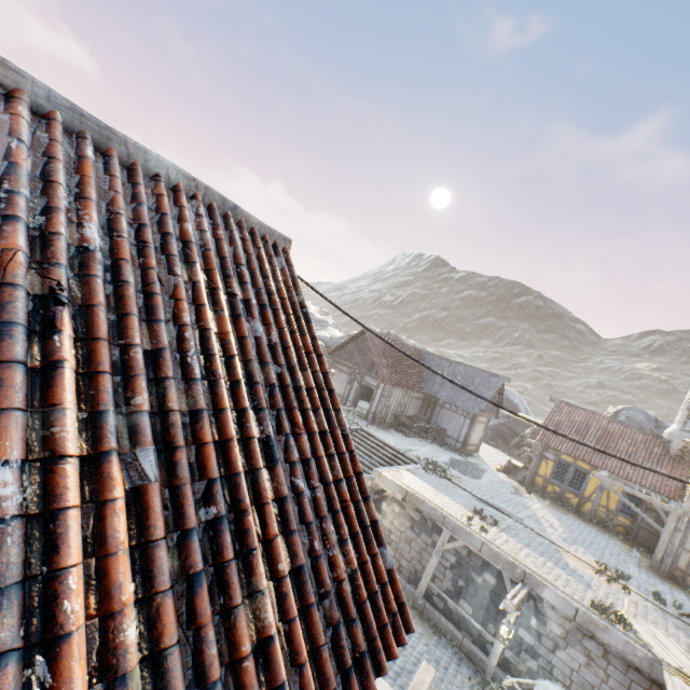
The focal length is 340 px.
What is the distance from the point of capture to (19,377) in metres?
1.53

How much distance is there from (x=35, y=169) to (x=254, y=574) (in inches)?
110

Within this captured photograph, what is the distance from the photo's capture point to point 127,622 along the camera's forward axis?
143 cm

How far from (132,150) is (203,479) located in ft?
8.80

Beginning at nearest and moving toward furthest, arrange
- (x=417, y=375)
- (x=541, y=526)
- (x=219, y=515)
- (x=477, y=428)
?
1. (x=219, y=515)
2. (x=541, y=526)
3. (x=477, y=428)
4. (x=417, y=375)

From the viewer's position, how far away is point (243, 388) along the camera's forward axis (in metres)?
2.61

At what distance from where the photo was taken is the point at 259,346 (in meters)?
3.05

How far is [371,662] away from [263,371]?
7.45 ft

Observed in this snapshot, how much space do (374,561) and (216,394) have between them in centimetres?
198

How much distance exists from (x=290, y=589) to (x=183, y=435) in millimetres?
1156

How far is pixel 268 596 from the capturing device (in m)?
2.00

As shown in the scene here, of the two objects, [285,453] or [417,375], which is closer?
[285,453]

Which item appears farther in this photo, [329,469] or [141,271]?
[329,469]

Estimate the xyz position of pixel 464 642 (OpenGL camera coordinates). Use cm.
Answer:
(387, -964, -1120)

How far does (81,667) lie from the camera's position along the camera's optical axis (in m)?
1.28

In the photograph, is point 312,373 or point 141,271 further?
point 312,373

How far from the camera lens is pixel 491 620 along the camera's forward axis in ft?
36.6

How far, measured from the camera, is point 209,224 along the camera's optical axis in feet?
11.0

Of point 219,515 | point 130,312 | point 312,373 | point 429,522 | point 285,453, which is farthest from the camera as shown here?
point 429,522

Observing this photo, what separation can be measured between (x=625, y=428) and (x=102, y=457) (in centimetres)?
2631

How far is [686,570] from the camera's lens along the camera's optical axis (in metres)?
14.5

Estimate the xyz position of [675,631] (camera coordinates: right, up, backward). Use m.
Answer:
(10.18, -8.82, -10.62)

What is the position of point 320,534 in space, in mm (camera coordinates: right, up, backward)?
(-185, -1442, -2629)
